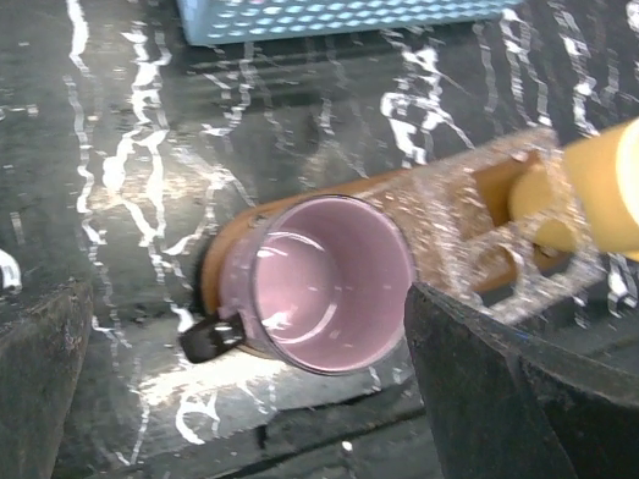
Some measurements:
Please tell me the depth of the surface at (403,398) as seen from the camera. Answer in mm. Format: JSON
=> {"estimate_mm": 404}
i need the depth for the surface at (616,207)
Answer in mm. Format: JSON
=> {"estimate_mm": 324}
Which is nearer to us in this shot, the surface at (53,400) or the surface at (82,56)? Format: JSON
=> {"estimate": "surface at (53,400)"}
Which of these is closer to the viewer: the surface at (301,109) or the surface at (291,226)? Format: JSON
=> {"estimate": "surface at (291,226)"}
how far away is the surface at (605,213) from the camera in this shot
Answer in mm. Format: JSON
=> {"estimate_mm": 330}
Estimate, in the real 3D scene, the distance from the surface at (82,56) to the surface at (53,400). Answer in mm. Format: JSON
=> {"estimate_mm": 282}
